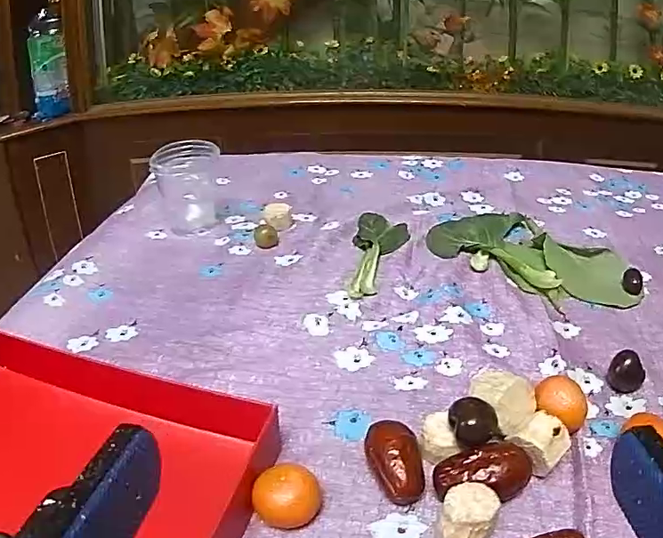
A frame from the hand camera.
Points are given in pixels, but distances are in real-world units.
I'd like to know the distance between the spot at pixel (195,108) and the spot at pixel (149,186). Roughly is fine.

0.8m

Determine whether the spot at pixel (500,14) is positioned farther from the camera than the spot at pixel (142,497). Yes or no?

Yes

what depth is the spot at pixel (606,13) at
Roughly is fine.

1.3m

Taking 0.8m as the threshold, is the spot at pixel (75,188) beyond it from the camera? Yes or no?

Yes

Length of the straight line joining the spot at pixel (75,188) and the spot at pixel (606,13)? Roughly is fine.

1.6m

